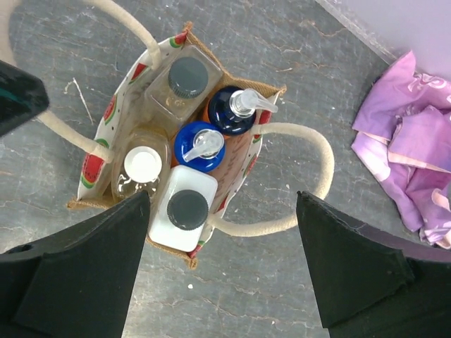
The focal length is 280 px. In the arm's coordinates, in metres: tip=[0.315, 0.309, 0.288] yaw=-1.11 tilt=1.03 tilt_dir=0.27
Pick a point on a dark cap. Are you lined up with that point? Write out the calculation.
Dark cap: at (186, 209)
Spot straight below the gripper: (190, 200)
Offset right in the picture ≈ -0.003 m
Offset up in the picture ≈ -0.008 m
Picture right, in the arm's axes = (cos(yaw), sin(yaw)) = (cos(-1.11), sin(-1.11)) = (0.445, -0.896)
Picture up, in the arm's axes = (-sin(yaw), cos(yaw)) = (0.896, 0.445)
Move = offset right × picture right + offset up × picture up = -0.003 × (0.445, -0.896) + (-0.008) × (0.896, 0.445) = (-0.009, -0.001) m
Goal = tip + move = (0.315, 0.309) + (-0.009, -0.001) = (0.306, 0.308) m
Distance to move = √((-0.009)² + (-0.001)²) = 0.009 m
Lined up (within 0.02 m)? 0.009 < 0.02, so yes
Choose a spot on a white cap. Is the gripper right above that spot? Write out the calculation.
White cap: at (142, 163)
Spot straight below the gripper: (190, 200)
Offset right in the picture ≈ -0.040 m
Offset up in the picture ≈ 0.030 m
Picture right, in the arm's axes = (cos(yaw), sin(yaw)) = (cos(-1.11), sin(-1.11)) = (0.445, -0.896)
Picture up, in the arm's axes = (-sin(yaw), cos(yaw)) = (0.896, 0.445)
Move = offset right × picture right + offset up × picture up = -0.040 × (0.445, -0.896) + 0.030 × (0.896, 0.445) = (0.009, 0.049) m
Goal = tip + move = (0.315, 0.309) + (0.009, 0.049) = (0.324, 0.358) m
Distance to move = √(0.009² + 0.049²) = 0.050 m
Lined up (within 0.02 m)? 0.050 ≥ 0.02, so no
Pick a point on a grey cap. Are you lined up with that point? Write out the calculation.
Grey cap: at (187, 76)
Spot straight below the gripper: (190, 200)
Offset right in the picture ≈ -0.005 m
Offset up in the picture ≈ 0.110 m
Picture right, in the arm's axes = (cos(yaw), sin(yaw)) = (cos(-1.11), sin(-1.11)) = (0.445, -0.896)
Picture up, in the arm's axes = (-sin(yaw), cos(yaw)) = (0.896, 0.445)
Move = offset right × picture right + offset up × picture up = -0.005 × (0.445, -0.896) + 0.110 × (0.896, 0.445) = (0.096, 0.053) m
Goal = tip + move = (0.315, 0.309) + (0.096, 0.053) = (0.411, 0.362) m
Distance to move = √(0.096² + 0.053²) = 0.110 m
Lined up (within 0.02 m)? 0.110 ≥ 0.02, so no
